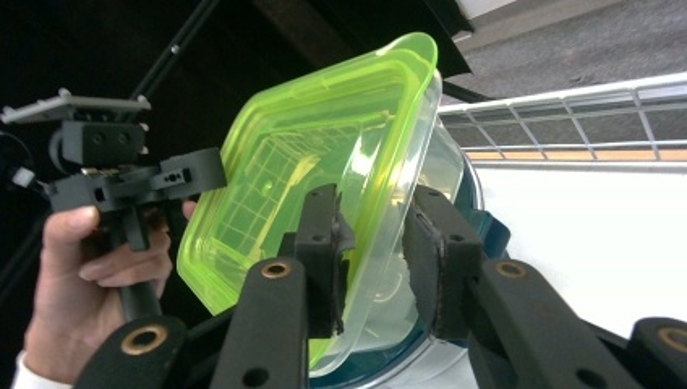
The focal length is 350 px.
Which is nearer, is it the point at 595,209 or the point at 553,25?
the point at 595,209

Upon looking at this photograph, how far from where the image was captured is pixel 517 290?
0.209 feet

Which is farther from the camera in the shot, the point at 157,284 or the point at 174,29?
the point at 174,29

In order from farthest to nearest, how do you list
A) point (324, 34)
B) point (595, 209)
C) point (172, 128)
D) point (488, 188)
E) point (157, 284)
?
point (324, 34) > point (172, 128) > point (157, 284) > point (488, 188) > point (595, 209)

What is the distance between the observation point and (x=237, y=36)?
3.999ft

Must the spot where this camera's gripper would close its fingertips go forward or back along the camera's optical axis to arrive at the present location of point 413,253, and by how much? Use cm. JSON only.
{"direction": "back", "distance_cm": 1.9}

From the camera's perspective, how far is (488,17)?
173.6cm

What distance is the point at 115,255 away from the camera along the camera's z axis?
0.795 ft

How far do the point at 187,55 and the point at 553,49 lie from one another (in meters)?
1.350

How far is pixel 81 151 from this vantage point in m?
0.236

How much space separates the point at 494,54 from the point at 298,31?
0.884 meters

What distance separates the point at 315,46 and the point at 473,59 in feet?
2.561

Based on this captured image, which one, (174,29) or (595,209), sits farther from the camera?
(174,29)

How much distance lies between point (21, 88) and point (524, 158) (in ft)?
3.799

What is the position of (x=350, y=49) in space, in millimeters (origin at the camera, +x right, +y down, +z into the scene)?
(33, -604, 1468)

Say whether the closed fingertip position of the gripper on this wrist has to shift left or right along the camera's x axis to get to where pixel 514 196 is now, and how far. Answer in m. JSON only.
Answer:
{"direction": "right", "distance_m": 0.091}

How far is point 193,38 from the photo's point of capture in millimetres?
1045

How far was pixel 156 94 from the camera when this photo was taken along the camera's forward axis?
3.598 ft

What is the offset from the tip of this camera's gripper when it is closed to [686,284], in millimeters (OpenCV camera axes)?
(123, 28, 22)

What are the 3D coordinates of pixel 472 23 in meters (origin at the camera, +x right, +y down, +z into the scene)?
(0.661, -0.871, 1.788)

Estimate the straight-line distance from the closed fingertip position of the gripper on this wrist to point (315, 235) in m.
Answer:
0.036

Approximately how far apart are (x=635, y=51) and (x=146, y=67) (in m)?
1.527

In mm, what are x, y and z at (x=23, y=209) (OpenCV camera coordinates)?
(-838, 42, 917)

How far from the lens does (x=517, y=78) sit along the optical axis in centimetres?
141.5

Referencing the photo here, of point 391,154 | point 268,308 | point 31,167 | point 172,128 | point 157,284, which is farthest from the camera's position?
point 172,128

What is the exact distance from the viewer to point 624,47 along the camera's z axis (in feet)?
3.829

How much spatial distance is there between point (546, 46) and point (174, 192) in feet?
5.275
